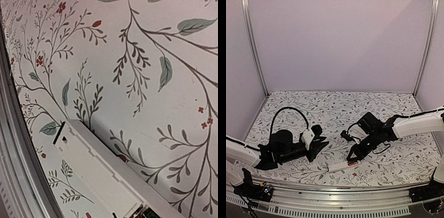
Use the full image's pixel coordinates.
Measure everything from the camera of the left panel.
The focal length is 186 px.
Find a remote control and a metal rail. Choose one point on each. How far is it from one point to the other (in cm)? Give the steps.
Remote control: at (105, 174), depth ≈ 12.8 cm
Metal rail: at (6, 163), depth ≈ 26.0 cm
Offset across the image ≈ 16.9 cm
Depth offset = 26.0 - 12.8 = 13.2 cm
Straight-line distance = √(offset across the image² + depth offset²) = √(16.9² + 13.2²) = 21.4 cm
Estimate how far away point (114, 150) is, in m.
0.151
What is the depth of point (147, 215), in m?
0.112
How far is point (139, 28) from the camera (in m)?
0.140
